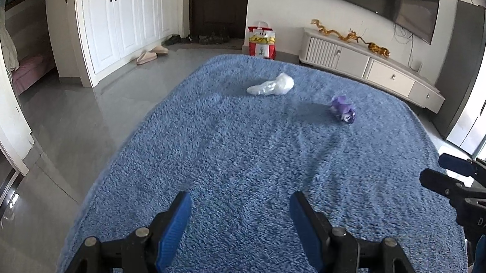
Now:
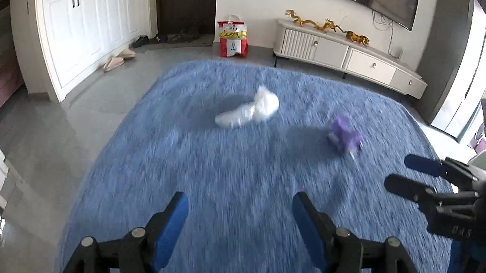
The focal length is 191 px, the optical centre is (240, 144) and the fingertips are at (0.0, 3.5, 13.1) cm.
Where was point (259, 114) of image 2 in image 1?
[279, 89]
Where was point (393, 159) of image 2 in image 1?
[385, 135]
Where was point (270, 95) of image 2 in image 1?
[288, 77]
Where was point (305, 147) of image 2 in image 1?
[311, 114]
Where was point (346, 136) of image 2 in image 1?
[342, 107]
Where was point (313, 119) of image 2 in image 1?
[320, 99]
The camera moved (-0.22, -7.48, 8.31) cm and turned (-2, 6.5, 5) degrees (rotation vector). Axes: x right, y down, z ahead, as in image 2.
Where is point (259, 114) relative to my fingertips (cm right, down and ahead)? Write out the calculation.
Same point in image 1: (279, 89)
Lens distortion: too large to triangulate
Depth ~ 23.0 cm
Right of the camera = (x - centre x) * depth / focal length = (259 - 240) * 23.0 / 191 = 2.3 cm
Down from the camera = (y - centre y) * depth / focal length = (114 - 144) * 23.0 / 191 = -3.6 cm
From the fingertips = (right, down, depth) - fingertips = (2.3, -3.6, 23.0) - (0.0, 3.5, 13.1) = (2.3, -7.1, 9.9) cm
Would the fingertips close on that exact spot? no
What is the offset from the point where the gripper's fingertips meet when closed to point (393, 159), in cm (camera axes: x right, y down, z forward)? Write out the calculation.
Same point in image 1: (385, 135)
Lens distortion: too large to triangulate
Depth ~ 22.9 cm
Right of the camera ~ 24.1 cm
Down from the camera ~ 2.4 cm
From the fingertips = (right, down, depth) - fingertips = (24.1, 2.4, 22.9) - (0.0, 3.5, 13.1) = (24.1, -1.1, 9.8) cm
Would the fingertips close on that exact spot? no
